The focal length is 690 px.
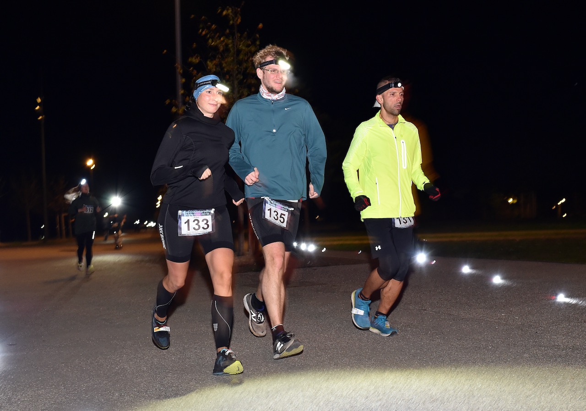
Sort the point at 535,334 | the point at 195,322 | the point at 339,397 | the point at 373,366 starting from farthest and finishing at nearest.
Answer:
the point at 195,322 > the point at 535,334 > the point at 373,366 > the point at 339,397

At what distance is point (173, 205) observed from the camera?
5332mm

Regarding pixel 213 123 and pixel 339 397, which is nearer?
pixel 339 397

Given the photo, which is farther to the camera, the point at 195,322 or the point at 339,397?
the point at 195,322

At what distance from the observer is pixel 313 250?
61.6 feet

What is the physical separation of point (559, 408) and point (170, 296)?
3.10 m

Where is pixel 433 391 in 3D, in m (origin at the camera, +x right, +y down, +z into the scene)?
(0.90, 1.19, 4.41)

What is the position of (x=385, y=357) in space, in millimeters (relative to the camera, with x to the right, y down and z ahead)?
(731, 1195, 5410)

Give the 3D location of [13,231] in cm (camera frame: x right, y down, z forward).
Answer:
(-2945, 270, 7231)

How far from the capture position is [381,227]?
624 centimetres

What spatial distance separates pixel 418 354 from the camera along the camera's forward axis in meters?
5.49

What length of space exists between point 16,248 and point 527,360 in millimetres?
29285

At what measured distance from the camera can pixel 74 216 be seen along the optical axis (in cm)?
1345

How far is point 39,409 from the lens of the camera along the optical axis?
170 inches

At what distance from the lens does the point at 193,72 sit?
15430 millimetres

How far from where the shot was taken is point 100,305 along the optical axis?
9.08 metres

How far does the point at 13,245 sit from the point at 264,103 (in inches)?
1337

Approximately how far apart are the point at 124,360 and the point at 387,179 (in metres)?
2.79

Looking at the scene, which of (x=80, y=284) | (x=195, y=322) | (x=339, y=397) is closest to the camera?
(x=339, y=397)

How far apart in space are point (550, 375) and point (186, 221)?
2.83 metres

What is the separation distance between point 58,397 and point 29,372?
909 mm

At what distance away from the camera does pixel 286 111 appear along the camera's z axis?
5738mm
